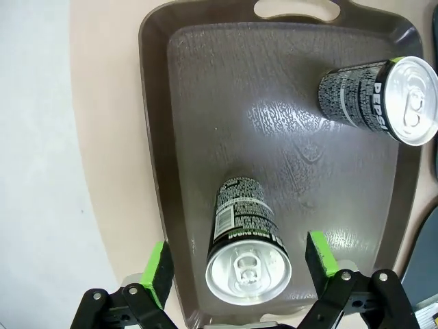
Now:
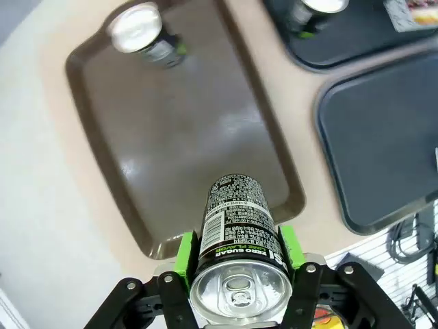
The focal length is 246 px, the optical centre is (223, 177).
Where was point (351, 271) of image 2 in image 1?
on the gripper
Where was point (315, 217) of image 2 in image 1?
hidden
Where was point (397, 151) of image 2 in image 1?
out of view
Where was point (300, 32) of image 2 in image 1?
out of view
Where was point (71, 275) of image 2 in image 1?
[50, 303]
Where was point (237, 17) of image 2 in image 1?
hidden
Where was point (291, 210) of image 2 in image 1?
hidden
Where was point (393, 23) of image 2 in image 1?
out of view
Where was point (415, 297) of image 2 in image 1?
out of view
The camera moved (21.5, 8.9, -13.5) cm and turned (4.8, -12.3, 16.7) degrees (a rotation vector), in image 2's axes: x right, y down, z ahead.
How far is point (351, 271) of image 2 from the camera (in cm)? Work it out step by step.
In image 1: it moves with the camera, so can't triangulate
Depth ≈ 9.2 cm
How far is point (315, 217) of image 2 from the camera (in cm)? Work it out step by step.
In image 1: hidden, so can't triangulate
Depth ≈ 38.5 cm
